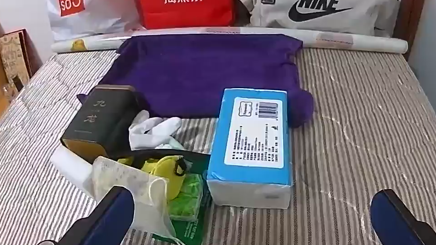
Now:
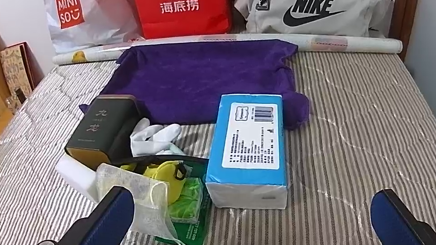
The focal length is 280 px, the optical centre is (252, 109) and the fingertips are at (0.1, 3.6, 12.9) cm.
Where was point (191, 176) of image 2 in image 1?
[191, 172]
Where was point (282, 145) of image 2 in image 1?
[286, 143]
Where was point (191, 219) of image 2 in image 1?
[190, 217]
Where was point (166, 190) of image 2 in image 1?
[166, 187]
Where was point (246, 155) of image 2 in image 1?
[250, 152]
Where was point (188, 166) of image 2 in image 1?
[188, 162]
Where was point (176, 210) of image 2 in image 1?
[175, 207]
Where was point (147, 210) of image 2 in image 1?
[146, 208]
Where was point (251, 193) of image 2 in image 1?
[254, 192]
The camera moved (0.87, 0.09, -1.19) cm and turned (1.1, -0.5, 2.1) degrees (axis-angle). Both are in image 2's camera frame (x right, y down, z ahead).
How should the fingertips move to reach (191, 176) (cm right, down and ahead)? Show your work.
Same point in image 1: (191, 172)
Lens distortion: small
Corrected for the turn = (191, 172) rotated by (-1.1, 0.5, -2.1) degrees = (196, 180)
Shift in x = 196 - 191 = 5 px, too small to triangulate
Estimated depth ≈ 32.6 cm
Right of the camera ≈ -7.4 cm
Down from the camera ≈ 8.1 cm
From the fingertips = (right, down, depth) - fingertips = (-7.4, 8.1, 32.6) - (0.1, 3.6, 12.9) = (-7.5, 4.5, 19.7) cm
Between the fingers? no
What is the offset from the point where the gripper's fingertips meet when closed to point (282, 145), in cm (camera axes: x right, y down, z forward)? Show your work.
Same point in image 1: (286, 143)
Lens distortion: small
Corrected for the turn = (286, 143) rotated by (-1.1, 0.5, -2.1) degrees = (290, 147)
Shift in x = 290 - 282 = 8 px, too small to triangulate
Estimated depth ≈ 33.1 cm
Right of the camera = (x - centre x) × depth / focal length = (282 - 252) × 33.1 / 280 = 3.5 cm
Down from the camera = (y - centre y) × depth / focal length = (145 - 109) × 33.1 / 280 = 4.3 cm
From the fingertips = (right, down, depth) - fingertips = (3.5, 4.3, 33.1) - (0.1, 3.6, 12.9) = (3.4, 0.7, 20.2) cm
Between the fingers? no
